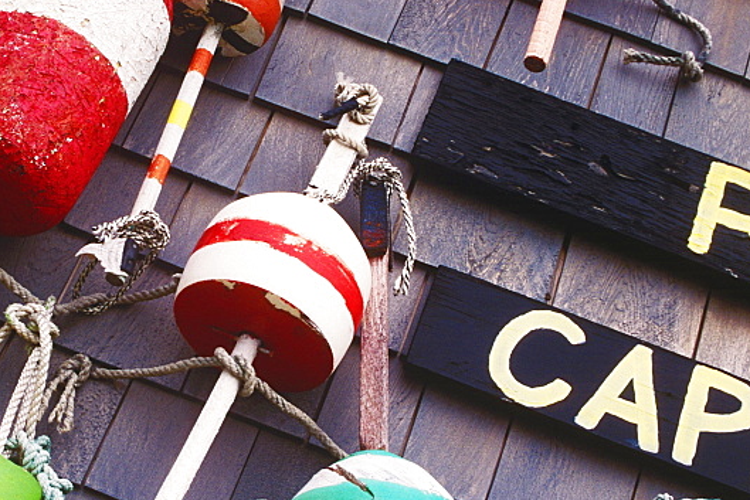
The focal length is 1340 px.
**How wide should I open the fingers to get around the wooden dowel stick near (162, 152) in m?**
0.02 m

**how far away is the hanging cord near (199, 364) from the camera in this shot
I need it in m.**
1.22 m

